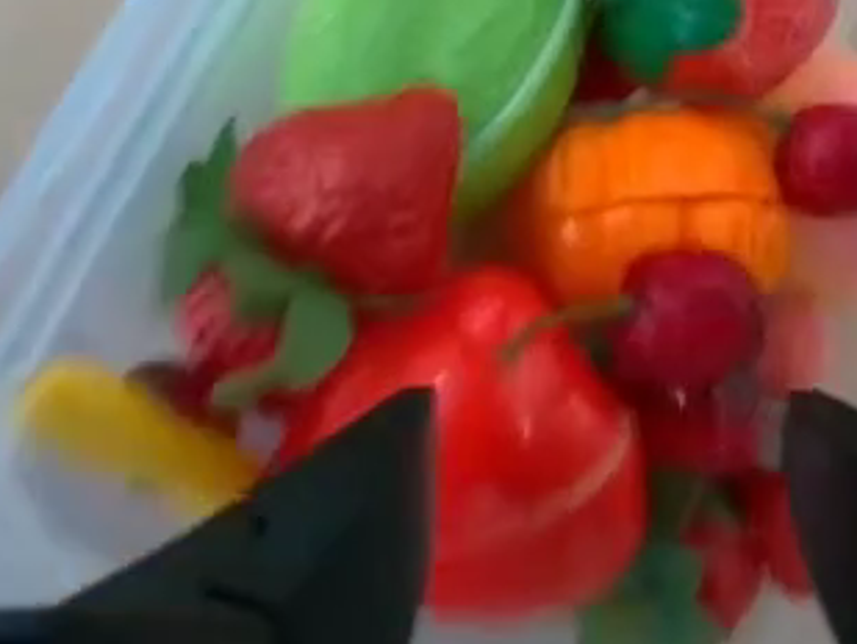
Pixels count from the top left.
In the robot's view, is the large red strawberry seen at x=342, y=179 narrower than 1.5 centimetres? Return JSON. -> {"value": false}
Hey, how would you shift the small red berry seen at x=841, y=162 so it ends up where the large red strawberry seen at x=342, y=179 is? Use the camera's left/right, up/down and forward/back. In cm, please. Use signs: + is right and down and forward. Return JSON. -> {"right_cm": -8.0, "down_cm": 0.6, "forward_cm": -3.4}
